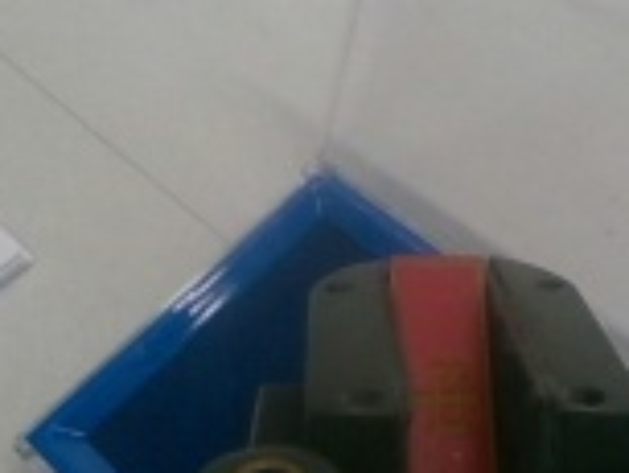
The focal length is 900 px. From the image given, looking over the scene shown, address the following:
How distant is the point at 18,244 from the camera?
0.684ft

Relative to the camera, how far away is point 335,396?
0.081 m

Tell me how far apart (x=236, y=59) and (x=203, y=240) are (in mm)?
57

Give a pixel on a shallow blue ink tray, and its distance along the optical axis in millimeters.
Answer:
[162, 392], 169 millimeters

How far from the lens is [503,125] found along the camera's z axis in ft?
0.714

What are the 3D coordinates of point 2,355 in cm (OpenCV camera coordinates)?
(-6.7, 2.6, 19.4)

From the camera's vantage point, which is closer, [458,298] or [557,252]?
[458,298]

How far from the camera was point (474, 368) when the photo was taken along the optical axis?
9.9cm

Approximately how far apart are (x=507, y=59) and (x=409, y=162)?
0.136 feet

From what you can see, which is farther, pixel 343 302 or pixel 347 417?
pixel 343 302

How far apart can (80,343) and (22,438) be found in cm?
3.2

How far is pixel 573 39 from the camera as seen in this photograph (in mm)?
232

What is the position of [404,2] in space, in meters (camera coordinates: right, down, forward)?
(0.025, -0.063, 0.245)

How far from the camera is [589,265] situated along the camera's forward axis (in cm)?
19.3

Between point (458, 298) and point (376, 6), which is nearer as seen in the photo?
point (458, 298)

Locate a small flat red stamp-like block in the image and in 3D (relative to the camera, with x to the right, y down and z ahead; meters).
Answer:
[450, 421], at (0.015, 0.020, 0.095)

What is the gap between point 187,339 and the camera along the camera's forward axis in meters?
0.174

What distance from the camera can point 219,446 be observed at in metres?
0.162

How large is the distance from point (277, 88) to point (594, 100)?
79 mm
